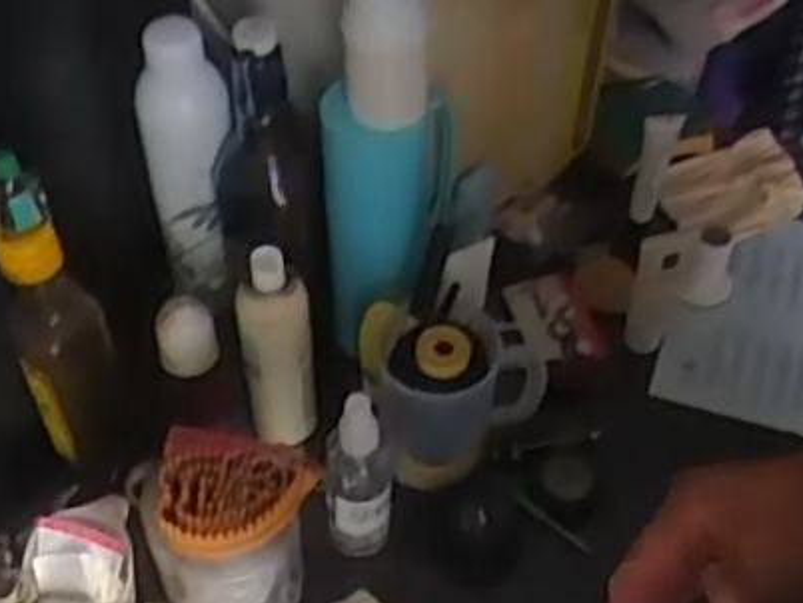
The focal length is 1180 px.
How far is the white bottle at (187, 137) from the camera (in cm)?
77.3
